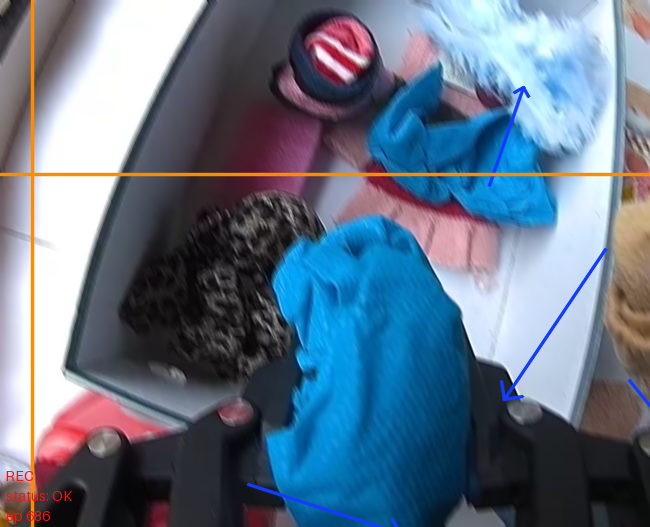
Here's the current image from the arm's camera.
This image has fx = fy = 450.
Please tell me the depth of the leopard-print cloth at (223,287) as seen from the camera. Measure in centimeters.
20 centimeters
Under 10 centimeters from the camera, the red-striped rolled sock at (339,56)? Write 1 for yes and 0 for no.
0
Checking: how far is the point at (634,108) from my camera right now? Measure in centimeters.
29 centimeters
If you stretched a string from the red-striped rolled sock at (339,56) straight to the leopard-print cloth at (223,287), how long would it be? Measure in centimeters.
12 centimeters
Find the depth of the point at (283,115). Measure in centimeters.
23 centimeters
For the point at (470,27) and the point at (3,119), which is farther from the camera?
the point at (3,119)
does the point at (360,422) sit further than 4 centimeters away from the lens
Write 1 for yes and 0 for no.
1
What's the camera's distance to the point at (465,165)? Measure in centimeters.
24 centimeters
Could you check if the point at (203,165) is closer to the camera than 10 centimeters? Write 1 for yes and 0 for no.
0
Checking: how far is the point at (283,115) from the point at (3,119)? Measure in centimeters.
84 centimeters
